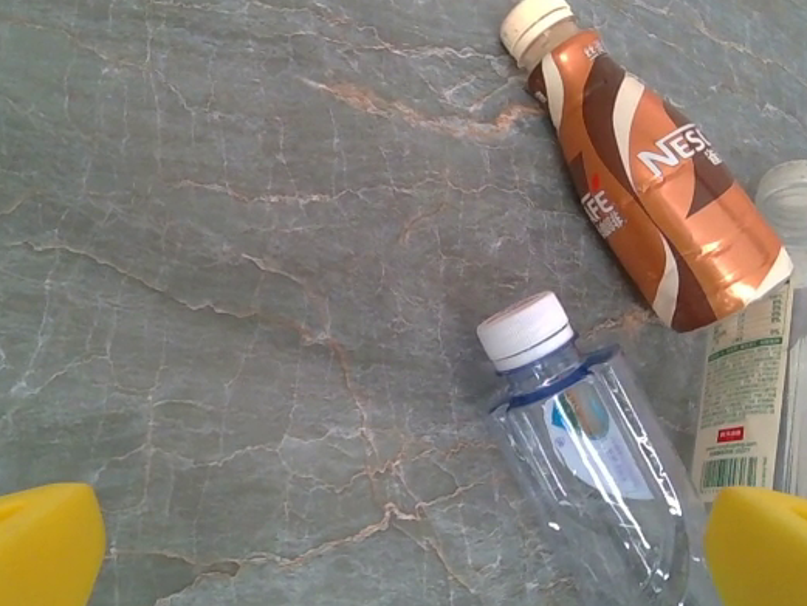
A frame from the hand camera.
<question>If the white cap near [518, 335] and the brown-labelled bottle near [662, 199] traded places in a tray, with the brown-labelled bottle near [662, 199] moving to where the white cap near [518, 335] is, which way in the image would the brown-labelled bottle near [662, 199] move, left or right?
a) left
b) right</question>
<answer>a)</answer>
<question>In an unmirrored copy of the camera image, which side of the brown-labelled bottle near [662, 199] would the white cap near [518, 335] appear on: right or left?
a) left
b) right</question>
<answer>a)</answer>
